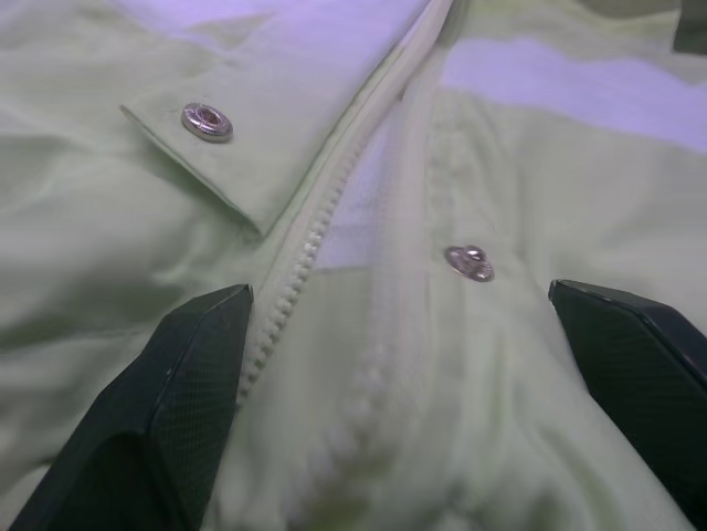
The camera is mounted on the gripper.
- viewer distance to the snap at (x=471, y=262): 3.8 inches
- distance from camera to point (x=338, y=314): 3.7 inches
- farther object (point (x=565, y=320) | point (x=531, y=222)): point (x=531, y=222)
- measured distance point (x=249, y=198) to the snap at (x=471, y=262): 2.1 inches
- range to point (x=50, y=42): 5.2 inches
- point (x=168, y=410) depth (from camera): 2.4 inches
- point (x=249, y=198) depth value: 4.0 inches
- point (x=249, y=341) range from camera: 3.7 inches
